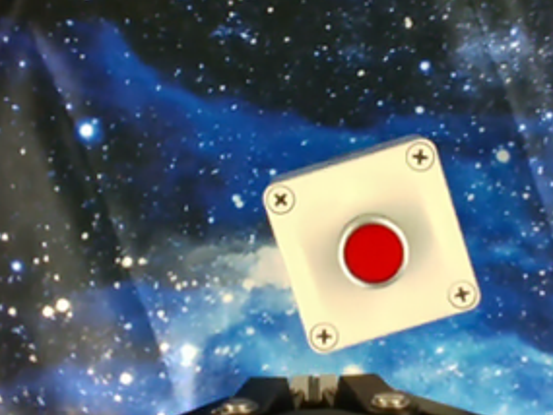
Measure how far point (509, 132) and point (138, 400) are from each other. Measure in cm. 23.2 cm
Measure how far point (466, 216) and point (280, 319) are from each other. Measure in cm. 10.8 cm
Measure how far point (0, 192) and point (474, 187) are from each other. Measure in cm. 23.9 cm
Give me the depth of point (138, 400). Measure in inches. 18.1 in
